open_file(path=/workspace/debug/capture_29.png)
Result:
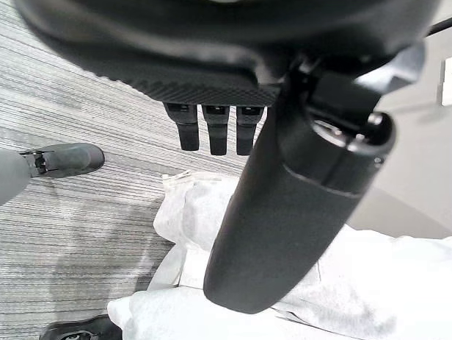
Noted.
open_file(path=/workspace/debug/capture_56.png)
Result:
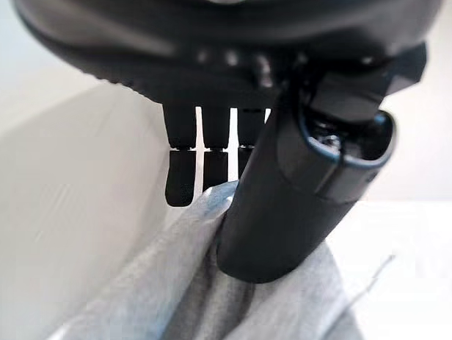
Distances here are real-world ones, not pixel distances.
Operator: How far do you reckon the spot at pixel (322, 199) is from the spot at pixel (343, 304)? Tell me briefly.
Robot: About 1.8 inches, straight-line.
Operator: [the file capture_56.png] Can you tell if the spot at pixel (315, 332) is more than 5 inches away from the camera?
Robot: no
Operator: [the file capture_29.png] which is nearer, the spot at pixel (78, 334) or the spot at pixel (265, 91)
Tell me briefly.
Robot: The spot at pixel (265, 91).
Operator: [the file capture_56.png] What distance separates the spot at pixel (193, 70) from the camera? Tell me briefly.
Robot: Somewhere near 2.1 inches.
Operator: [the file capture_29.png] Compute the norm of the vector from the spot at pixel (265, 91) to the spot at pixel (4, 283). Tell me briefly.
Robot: Best guess: 26.5 inches.
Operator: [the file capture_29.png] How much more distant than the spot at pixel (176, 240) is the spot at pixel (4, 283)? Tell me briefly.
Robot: About 7.4 inches.
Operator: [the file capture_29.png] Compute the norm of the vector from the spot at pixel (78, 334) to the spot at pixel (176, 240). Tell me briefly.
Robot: Around 17.0 inches.
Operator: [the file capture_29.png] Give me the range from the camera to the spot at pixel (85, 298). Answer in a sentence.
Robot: The spot at pixel (85, 298) sits about 20.9 inches away.
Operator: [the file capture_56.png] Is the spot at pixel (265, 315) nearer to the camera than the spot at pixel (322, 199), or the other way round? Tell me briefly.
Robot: Looks like the spot at pixel (322, 199).
